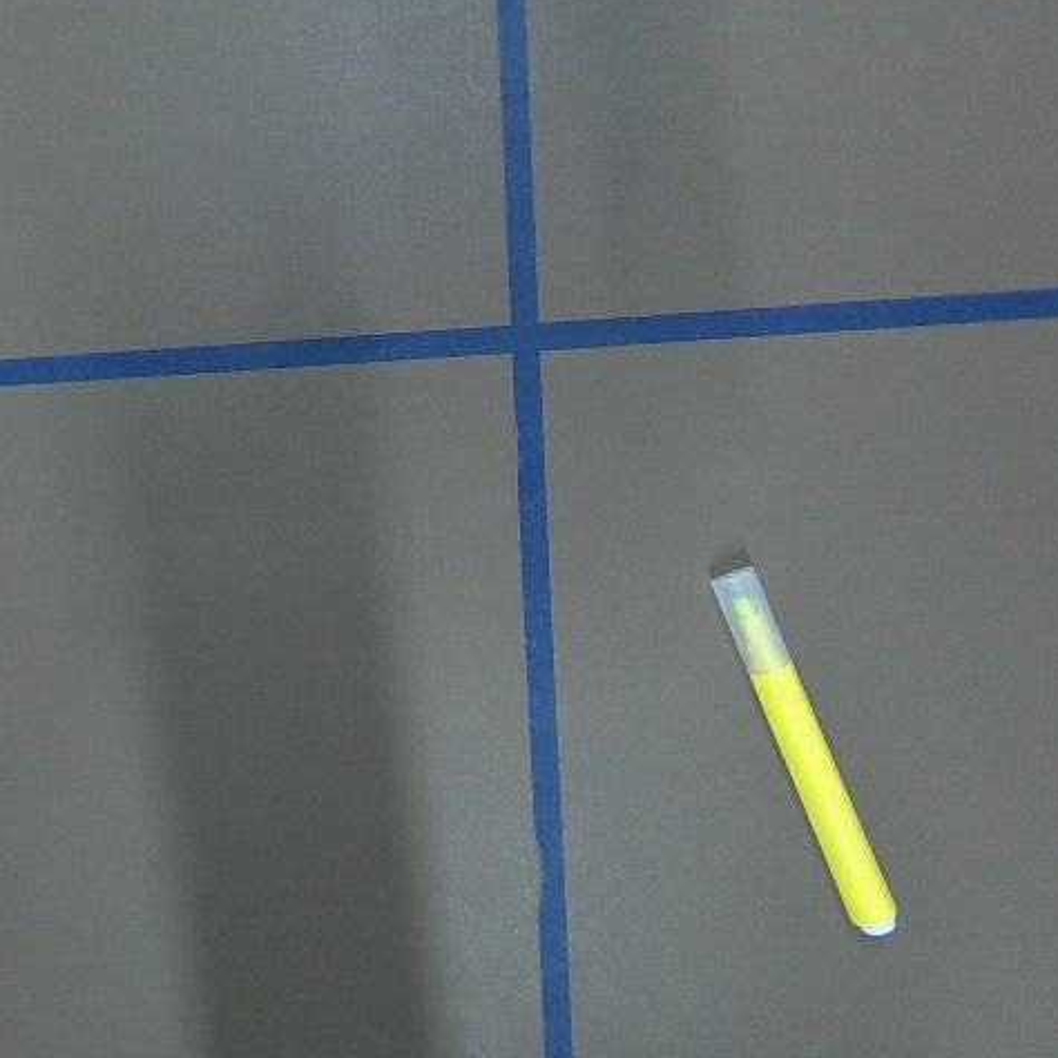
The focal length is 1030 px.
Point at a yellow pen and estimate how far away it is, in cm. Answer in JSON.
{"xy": [809, 751], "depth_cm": 35.8}
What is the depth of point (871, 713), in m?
0.364
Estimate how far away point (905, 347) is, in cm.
35.8
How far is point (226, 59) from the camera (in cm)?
37.6
